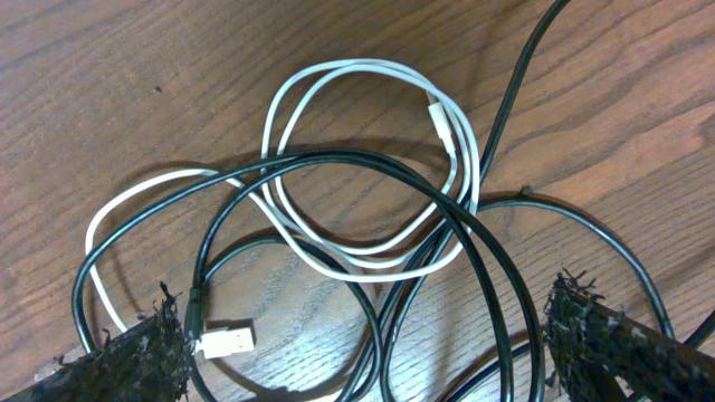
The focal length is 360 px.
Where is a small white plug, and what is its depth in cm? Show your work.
Location: (221, 342)
Edge pixels: (194, 348), (251, 336)
Size in pixels = √((251 - 194)² + (348 - 336)²) = 58 px
Actual size ≈ 3.1 cm
Distance from the camera = focal length × actual size / size in pixels = 360 × 3.1 / 58 = 19.2 cm
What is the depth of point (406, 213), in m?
0.186
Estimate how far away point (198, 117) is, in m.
0.186
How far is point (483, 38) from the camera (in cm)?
18.2
